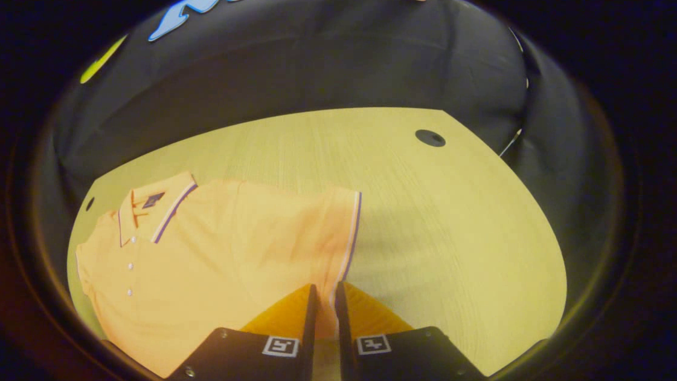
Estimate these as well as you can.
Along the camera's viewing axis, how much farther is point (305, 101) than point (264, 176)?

About 0.15 m.

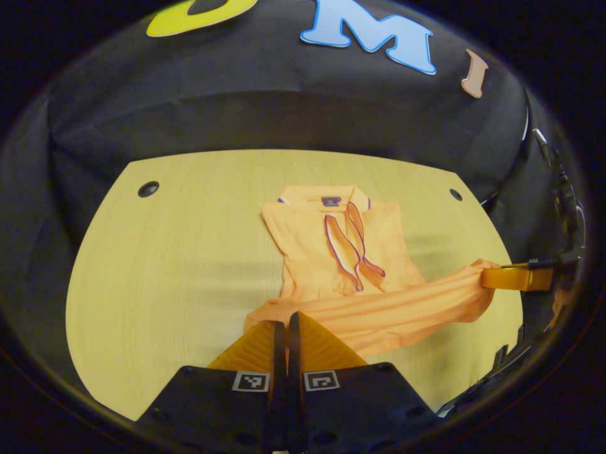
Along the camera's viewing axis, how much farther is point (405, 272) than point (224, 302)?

About 0.06 m.

